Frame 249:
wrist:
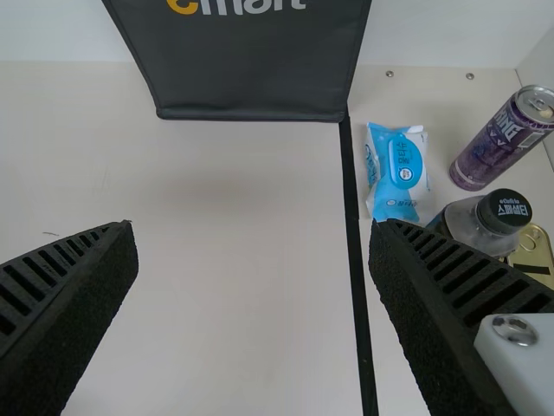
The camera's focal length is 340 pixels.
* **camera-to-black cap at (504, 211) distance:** 0.293 m
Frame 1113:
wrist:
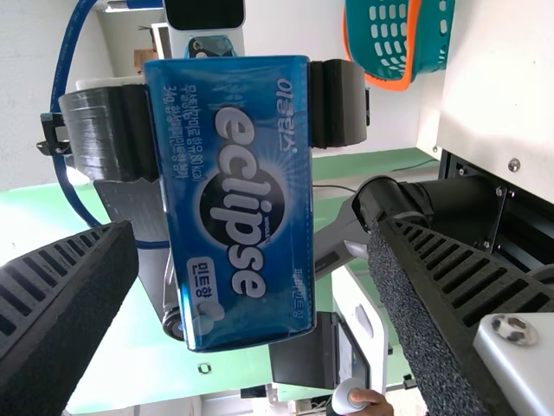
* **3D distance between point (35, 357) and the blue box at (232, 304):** 0.045 m
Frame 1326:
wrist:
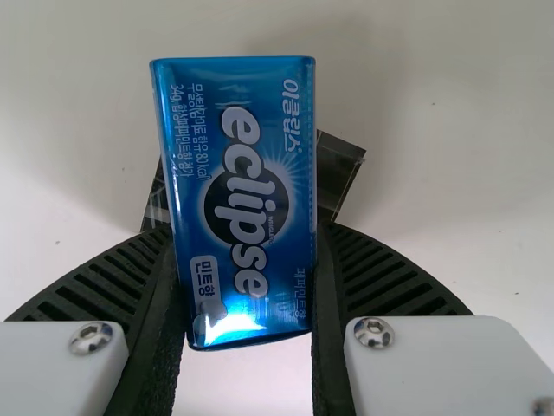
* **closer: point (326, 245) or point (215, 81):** point (215, 81)
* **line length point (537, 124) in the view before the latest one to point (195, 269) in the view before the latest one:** 0.379 m
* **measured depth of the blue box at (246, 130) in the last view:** 0.079 m
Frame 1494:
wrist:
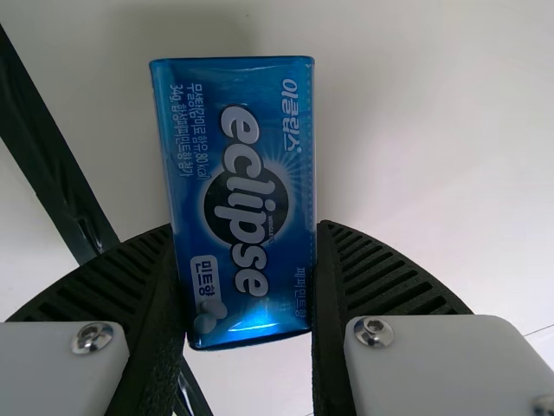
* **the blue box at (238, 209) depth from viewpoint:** 0.084 m
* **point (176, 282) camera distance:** 0.090 m
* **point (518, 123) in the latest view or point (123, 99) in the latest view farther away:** point (518, 123) in the latest view
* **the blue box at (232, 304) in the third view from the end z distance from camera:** 0.093 m
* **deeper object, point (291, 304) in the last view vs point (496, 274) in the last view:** point (496, 274) in the last view
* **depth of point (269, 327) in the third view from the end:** 0.097 m
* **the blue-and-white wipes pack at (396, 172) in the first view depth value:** 0.436 m
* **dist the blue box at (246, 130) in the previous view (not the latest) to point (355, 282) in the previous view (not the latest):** 0.045 m
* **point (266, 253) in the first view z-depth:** 0.451 m
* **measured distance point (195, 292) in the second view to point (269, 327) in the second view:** 0.023 m
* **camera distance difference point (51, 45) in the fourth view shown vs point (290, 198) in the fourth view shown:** 0.021 m
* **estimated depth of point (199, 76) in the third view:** 0.074 m
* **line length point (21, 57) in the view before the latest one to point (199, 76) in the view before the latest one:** 0.080 m
